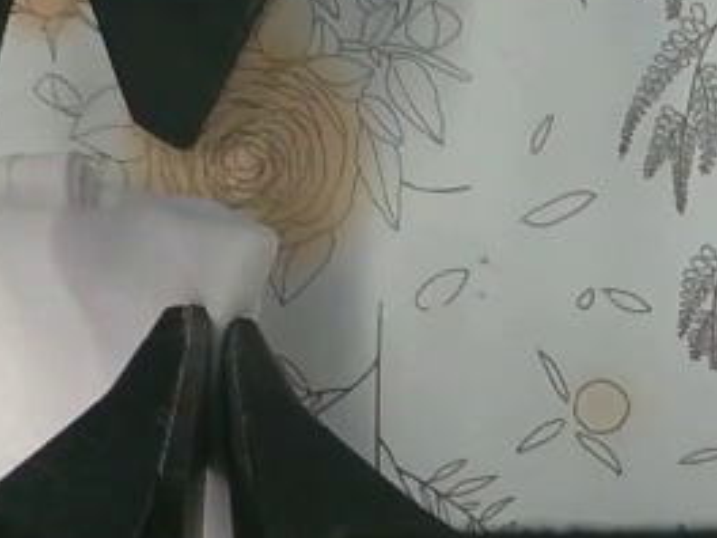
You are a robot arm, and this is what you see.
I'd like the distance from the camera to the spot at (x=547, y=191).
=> about 19.3 cm
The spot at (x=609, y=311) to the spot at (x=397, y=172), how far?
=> about 4.4 cm
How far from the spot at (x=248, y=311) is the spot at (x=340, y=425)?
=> about 2.7 cm
